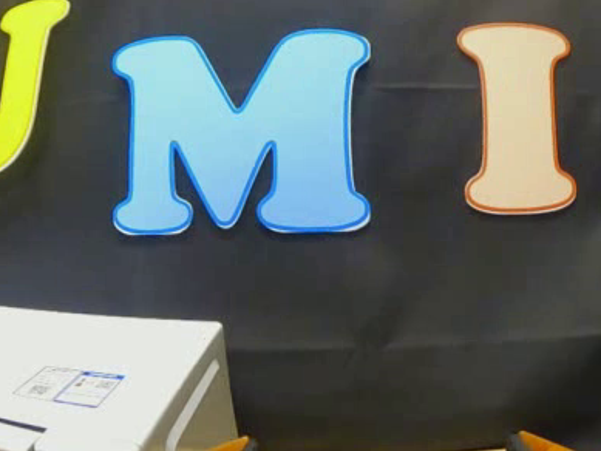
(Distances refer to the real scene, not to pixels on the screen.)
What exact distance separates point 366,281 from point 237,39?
389 millimetres

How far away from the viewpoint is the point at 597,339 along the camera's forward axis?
546mm

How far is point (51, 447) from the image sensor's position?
0.278m

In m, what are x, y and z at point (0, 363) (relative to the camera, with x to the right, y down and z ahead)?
(-0.301, 0.147, 0.400)

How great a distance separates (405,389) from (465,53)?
1.640ft

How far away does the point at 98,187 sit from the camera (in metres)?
0.619

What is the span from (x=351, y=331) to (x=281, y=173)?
0.237 m

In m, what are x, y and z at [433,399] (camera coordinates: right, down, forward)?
(0.167, 0.258, 0.588)

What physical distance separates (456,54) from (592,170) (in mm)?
247

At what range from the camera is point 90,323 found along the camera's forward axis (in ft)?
1.743

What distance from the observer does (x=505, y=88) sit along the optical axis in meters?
0.564

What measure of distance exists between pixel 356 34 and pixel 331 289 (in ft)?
1.202

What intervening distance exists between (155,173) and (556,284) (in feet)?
1.772

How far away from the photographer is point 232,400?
61.6 centimetres

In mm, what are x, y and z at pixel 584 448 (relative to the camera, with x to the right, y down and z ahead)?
(398, 371, 556)

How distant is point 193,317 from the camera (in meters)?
0.621

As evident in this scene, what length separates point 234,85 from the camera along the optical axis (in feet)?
1.960

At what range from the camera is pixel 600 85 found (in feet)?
1.791
